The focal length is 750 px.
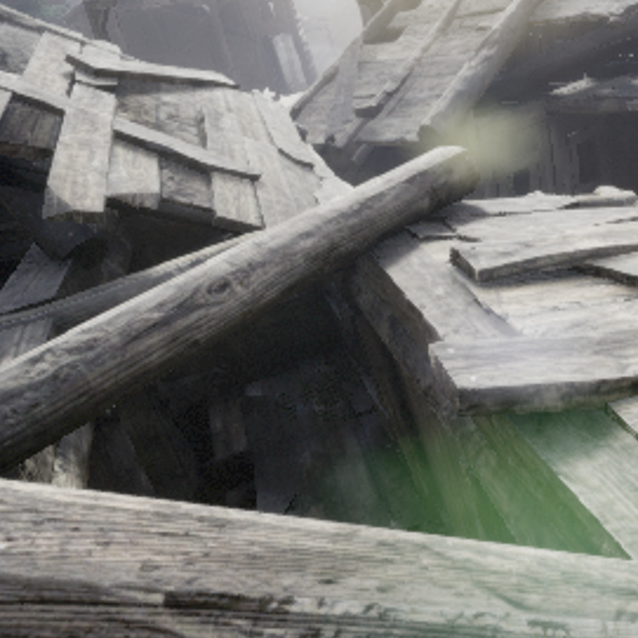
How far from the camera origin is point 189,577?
1.05m

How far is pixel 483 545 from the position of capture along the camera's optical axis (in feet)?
4.35

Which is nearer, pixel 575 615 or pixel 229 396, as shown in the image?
pixel 575 615

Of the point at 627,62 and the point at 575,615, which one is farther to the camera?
the point at 627,62

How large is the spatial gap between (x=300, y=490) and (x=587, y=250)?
5076 mm

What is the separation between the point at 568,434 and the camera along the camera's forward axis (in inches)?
111

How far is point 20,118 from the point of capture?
672 centimetres

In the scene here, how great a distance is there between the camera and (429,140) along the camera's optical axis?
12.2 m

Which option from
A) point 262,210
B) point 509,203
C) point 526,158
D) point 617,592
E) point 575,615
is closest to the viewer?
point 575,615

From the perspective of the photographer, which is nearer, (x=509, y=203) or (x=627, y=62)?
(x=509, y=203)

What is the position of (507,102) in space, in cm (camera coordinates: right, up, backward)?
(374, 434, -1435)

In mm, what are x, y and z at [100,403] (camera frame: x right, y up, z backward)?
(-1004, -383, -4053)

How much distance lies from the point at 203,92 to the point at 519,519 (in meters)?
7.34

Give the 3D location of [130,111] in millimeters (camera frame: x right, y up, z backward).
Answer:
(-1777, 2059, -7797)

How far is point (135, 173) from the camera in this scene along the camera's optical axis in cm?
648

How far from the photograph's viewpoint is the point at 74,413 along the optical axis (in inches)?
156

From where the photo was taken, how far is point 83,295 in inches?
229

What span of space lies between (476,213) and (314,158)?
3748 millimetres

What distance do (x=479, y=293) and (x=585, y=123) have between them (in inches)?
476

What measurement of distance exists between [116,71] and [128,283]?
3.40 m

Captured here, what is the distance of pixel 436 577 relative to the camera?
118 centimetres

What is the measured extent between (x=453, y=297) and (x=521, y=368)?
139cm

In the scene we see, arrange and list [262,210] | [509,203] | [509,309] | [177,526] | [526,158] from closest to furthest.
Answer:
1. [177,526]
2. [509,309]
3. [509,203]
4. [262,210]
5. [526,158]
